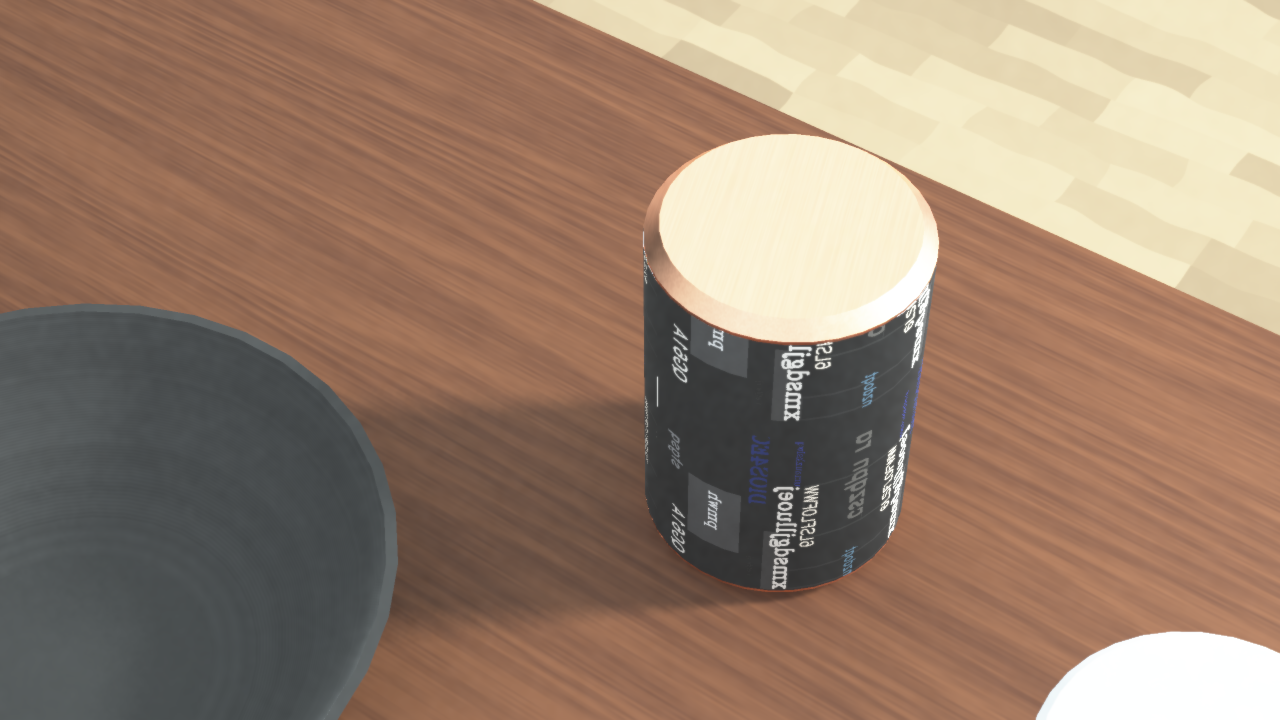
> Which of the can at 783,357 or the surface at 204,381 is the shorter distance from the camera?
Looks like the can at 783,357.
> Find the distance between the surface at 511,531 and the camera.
It's 57.7 cm away.
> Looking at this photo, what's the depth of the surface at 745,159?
Somewhere near 51.9 cm.
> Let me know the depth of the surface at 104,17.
Close to 73.5 cm.
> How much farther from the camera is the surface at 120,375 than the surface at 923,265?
That's about 7.9 cm.
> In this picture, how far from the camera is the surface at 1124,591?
Somewhere near 56.2 cm.
